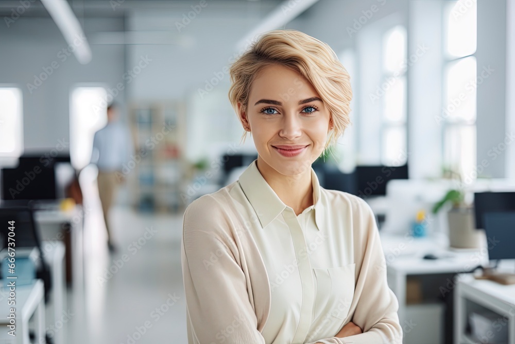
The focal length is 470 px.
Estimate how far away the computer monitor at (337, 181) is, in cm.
435.9
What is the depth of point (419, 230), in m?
3.715
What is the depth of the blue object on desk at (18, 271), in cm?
266.2
